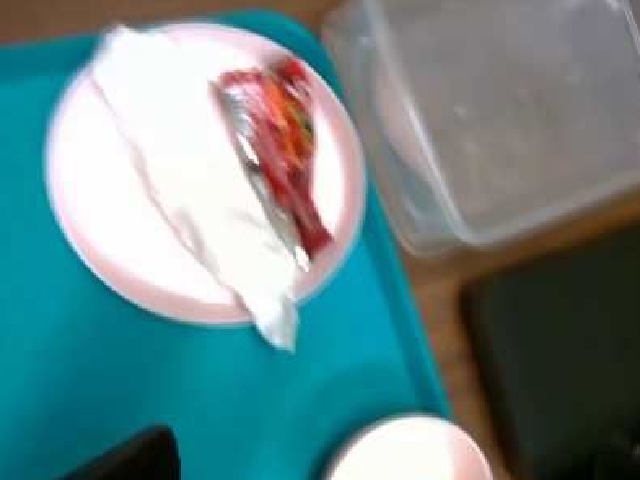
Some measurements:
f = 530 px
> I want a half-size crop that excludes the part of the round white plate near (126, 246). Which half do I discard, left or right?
left
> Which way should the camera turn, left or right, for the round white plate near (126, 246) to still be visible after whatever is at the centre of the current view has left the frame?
left
